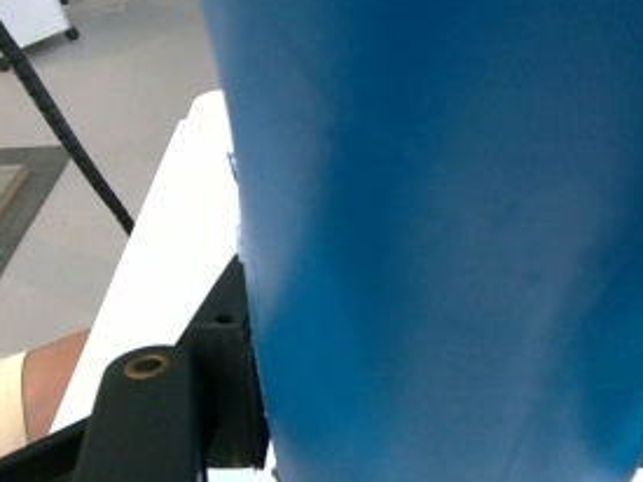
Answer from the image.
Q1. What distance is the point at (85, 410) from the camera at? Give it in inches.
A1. It's 10.1 inches away.

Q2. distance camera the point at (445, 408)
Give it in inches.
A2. I'd say 2.3 inches.

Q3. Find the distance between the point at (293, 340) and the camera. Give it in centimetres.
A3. The point at (293, 340) sits about 6.2 centimetres away.

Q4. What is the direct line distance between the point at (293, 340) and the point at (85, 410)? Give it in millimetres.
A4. approx 235 millimetres

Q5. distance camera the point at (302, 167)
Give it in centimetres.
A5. Roughly 4.8 centimetres from the viewpoint.

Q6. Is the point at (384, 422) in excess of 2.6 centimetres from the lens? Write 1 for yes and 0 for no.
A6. 1

